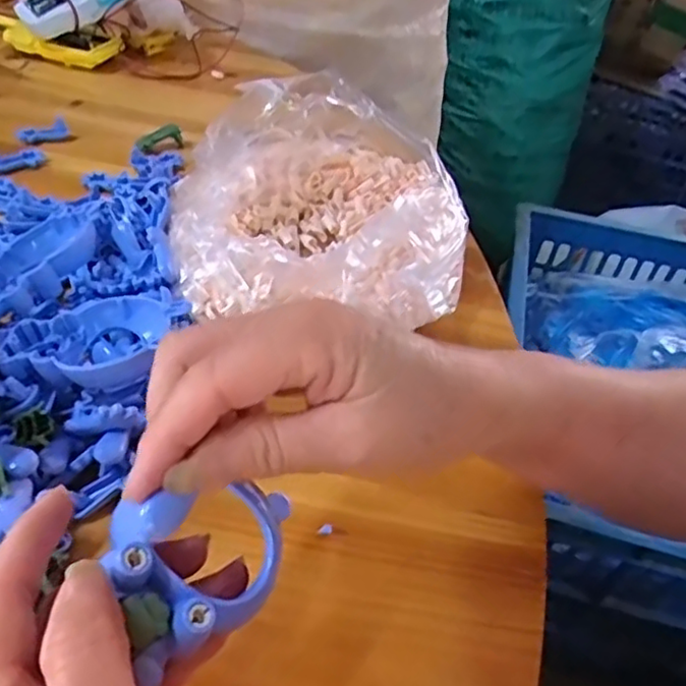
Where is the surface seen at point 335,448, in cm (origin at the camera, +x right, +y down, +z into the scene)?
(-0.2, 3.3, 20.4)

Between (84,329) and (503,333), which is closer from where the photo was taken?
(84,329)

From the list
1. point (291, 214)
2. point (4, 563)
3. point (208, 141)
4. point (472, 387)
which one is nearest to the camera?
point (4, 563)

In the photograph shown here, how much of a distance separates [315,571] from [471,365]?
131 millimetres

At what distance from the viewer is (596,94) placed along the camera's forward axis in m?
1.77

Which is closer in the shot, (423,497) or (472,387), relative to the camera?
(472,387)

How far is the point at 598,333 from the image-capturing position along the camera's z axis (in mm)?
1085

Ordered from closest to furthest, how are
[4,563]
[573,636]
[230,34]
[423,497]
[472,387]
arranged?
[4,563] < [472,387] < [423,497] < [230,34] < [573,636]

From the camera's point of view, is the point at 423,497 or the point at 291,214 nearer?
the point at 423,497

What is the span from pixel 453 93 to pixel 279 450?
1347mm

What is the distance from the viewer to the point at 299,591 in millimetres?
288

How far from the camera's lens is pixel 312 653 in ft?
0.88

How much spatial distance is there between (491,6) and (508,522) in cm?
124.7

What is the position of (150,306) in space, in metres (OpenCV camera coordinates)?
(-0.104, -0.020, 0.355)

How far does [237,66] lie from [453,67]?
846 millimetres

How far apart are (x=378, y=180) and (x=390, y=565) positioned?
0.949ft

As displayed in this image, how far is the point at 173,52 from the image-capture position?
2.248 feet

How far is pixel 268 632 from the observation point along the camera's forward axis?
274 mm

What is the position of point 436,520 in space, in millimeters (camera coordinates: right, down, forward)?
(45, 86, 318)

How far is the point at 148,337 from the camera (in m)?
0.36

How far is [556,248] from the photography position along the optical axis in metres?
1.22

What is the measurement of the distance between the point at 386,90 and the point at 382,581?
665mm

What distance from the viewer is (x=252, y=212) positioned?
46.1 centimetres
